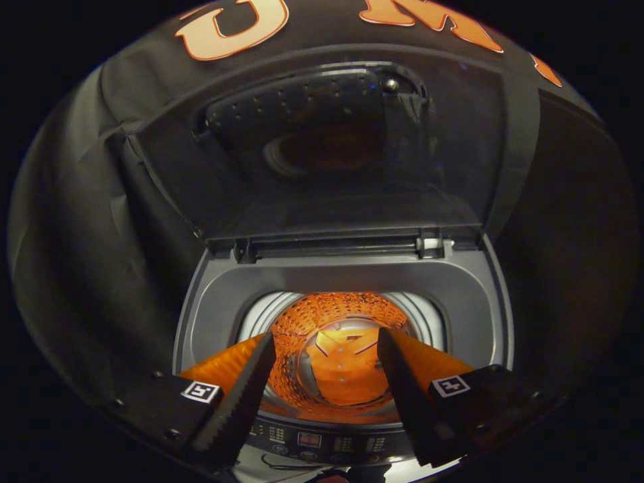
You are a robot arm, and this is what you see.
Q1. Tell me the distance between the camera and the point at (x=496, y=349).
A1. About 5.0 in from the camera.

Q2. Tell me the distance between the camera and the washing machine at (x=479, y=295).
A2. About 6.8 in from the camera.

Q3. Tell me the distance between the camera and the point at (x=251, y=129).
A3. About 6.0 in from the camera.

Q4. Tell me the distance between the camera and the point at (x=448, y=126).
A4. About 5.1 in from the camera.

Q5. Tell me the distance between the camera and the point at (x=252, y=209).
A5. About 8.8 in from the camera.

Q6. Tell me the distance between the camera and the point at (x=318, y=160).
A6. About 6.8 in from the camera.

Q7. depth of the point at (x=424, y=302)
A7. Around 9.3 in.

